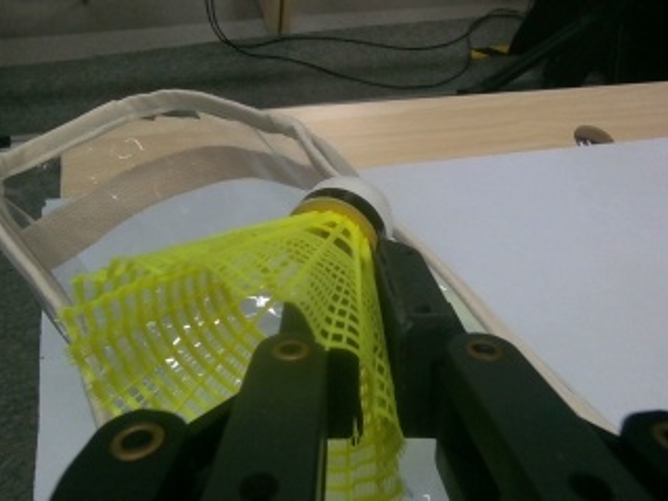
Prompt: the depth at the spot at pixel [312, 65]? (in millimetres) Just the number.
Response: 1504

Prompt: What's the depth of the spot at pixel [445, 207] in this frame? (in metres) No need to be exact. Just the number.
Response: 0.41

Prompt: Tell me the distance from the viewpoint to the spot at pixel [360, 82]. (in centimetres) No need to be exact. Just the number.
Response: 151

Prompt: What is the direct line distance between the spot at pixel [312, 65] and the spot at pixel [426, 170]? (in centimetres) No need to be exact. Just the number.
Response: 122

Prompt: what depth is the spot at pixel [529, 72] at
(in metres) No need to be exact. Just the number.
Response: 1.63

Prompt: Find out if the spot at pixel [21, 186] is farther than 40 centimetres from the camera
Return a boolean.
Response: false

